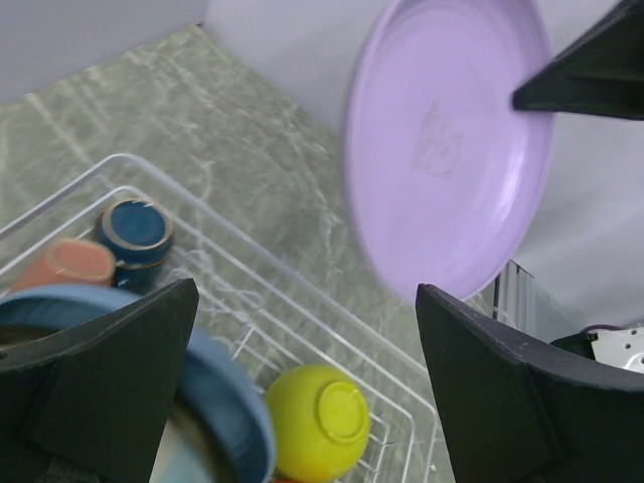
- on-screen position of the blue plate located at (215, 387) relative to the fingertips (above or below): below
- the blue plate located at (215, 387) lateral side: left
